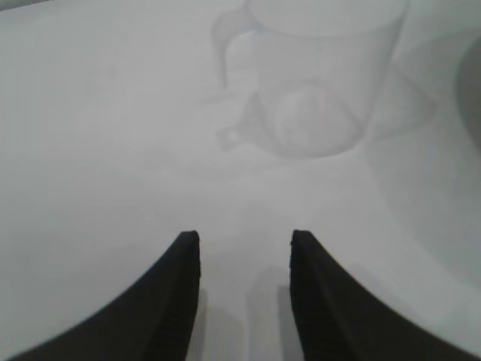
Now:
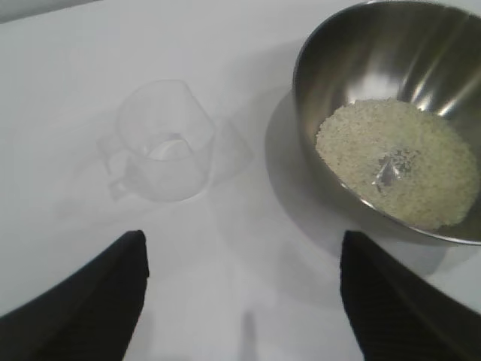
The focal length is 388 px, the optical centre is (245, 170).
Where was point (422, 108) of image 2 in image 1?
out of view
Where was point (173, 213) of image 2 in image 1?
[308, 174]
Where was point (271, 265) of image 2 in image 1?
out of view
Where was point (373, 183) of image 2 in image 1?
out of view
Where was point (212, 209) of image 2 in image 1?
[371, 173]
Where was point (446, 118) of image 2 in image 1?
out of view
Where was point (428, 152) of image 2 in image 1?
out of view
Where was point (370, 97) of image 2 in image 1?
out of view
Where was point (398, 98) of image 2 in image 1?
out of view
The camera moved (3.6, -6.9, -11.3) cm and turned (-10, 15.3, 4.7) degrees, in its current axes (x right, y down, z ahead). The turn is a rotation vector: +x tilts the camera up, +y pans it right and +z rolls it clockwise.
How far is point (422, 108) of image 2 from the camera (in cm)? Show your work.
Match in image 1: out of view, so can't triangulate
Estimated depth ≈ 37.9 cm
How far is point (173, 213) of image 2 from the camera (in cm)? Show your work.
Match in image 1: (308, 174)
Lens distortion: small
Corrected for the turn = (308, 174) rotated by (10, -15.3, -4.7) degrees = (201, 105)
Disparity in y = 105 − 213 = -108 px
Pixels from centre = 105 − 170 = -65 px
Depth = (focal length × move down − pixels from centre × move ahead) ÷ disparity = (388 × (-6.9) − (-65) × (-11.3)) ÷ (-108) = (-2677.2 − 734.5) ÷ (-108) = -3411.7 ÷ (-108) = 31.6 cm
